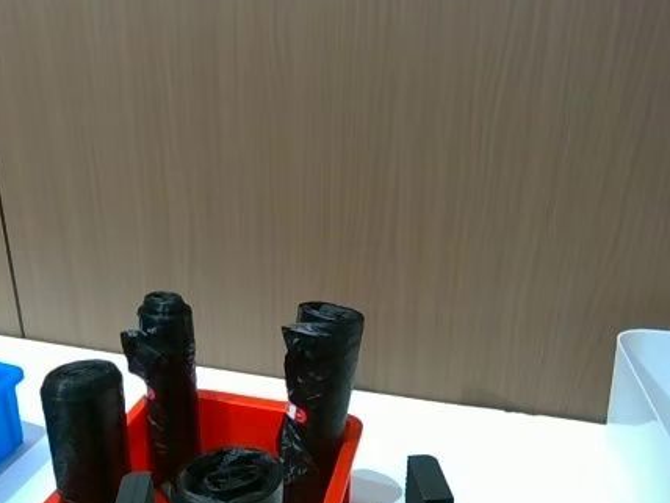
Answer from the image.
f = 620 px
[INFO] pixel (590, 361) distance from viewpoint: 58.8 cm
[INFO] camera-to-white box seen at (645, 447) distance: 42.0 cm
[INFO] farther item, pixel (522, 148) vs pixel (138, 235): pixel (138, 235)
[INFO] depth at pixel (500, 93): 53.3 cm
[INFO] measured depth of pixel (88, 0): 57.8 cm
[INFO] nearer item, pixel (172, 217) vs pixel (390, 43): pixel (390, 43)
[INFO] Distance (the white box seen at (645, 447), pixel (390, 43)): 36.2 cm
